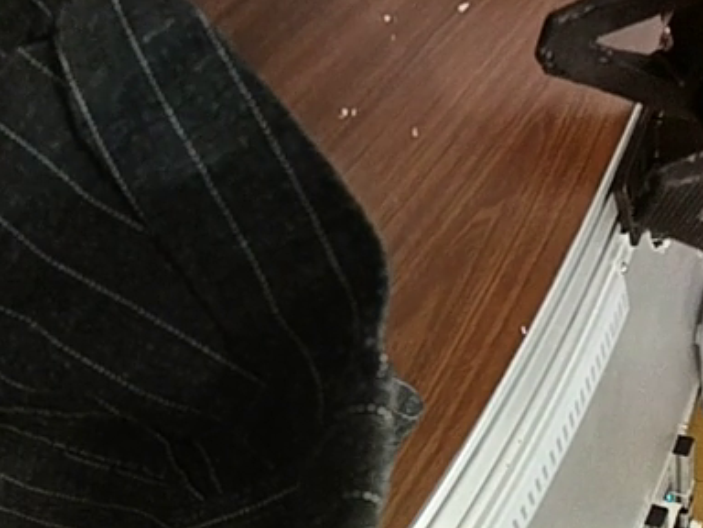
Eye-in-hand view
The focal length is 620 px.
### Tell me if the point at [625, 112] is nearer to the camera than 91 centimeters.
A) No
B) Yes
B) Yes

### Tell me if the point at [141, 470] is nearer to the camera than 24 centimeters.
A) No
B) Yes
B) Yes

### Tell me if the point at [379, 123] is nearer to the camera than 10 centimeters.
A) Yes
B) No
B) No

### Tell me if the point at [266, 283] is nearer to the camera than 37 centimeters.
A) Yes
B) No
A) Yes

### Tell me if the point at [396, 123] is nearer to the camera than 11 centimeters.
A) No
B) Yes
A) No

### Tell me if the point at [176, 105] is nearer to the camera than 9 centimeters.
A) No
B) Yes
A) No

